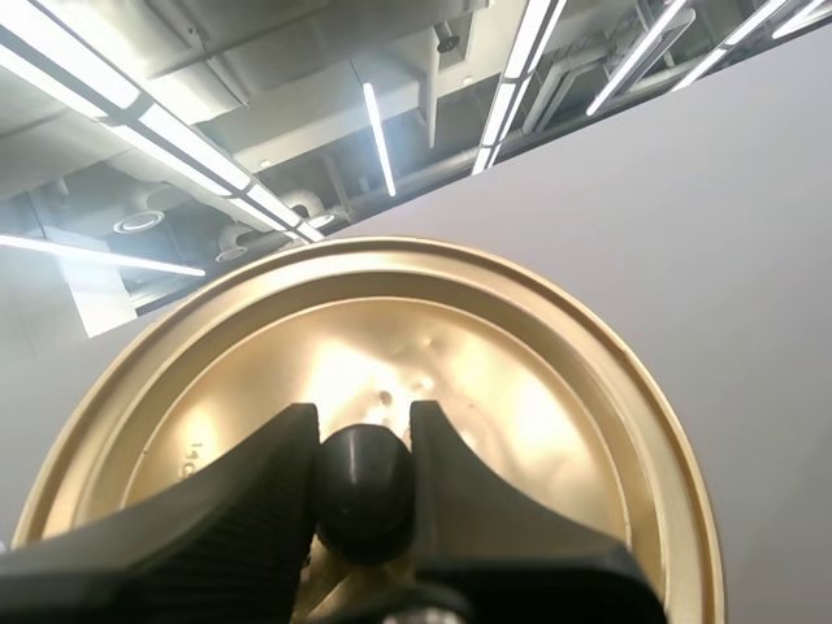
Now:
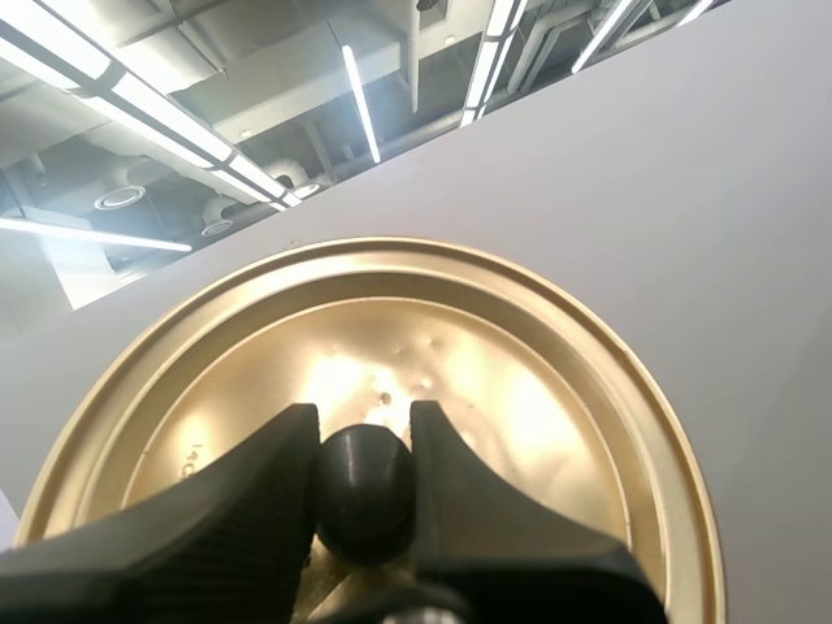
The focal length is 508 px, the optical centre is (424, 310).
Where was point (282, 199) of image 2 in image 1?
[297, 228]
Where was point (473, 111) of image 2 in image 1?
[489, 148]
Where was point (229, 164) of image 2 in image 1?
[247, 193]
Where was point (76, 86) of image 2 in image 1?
[104, 115]
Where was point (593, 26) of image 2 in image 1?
[608, 71]
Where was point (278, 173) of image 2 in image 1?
[295, 203]
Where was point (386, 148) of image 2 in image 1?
[402, 182]
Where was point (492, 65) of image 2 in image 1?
[508, 105]
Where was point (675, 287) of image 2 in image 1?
[699, 340]
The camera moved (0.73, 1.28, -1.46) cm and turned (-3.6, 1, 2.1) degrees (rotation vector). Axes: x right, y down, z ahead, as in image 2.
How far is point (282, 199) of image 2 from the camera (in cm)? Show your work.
In image 1: (297, 228)
Lens distortion: small
Corrected for the turn = (297, 228) rotated by (3.6, -1, -2.1) degrees = (282, 199)
Shift in x = 282 − 282 = 0 px, too small to triangulate
Depth ≈ 425.5 cm
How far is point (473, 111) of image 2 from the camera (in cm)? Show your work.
In image 1: (489, 148)
Lens distortion: small
Corrected for the turn = (489, 148) rotated by (3.6, -1, -2.1) degrees = (475, 110)
Shift in x = 475 − 473 = 2 px, too small to triangulate
Depth ≈ 419.4 cm
